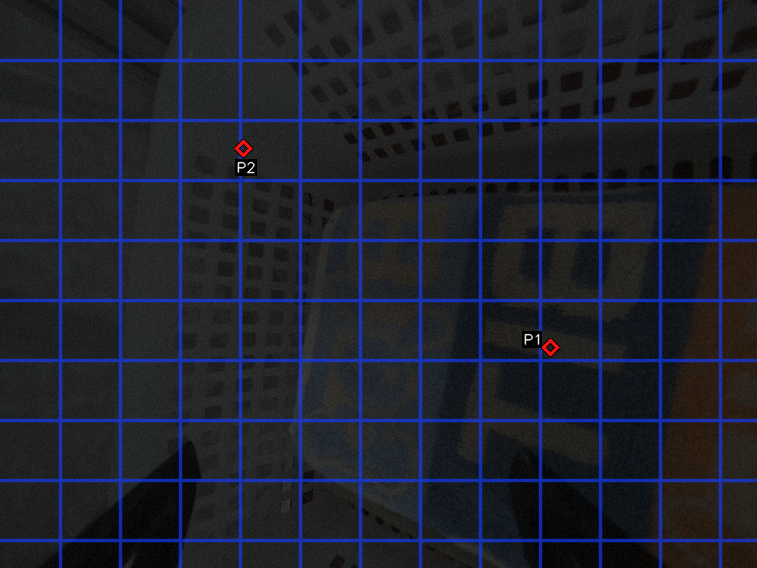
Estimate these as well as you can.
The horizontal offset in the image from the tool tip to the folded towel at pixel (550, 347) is 0.067 m to the right.
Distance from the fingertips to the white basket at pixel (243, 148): 0.134 m.
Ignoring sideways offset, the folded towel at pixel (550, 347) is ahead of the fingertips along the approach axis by 0.024 m.
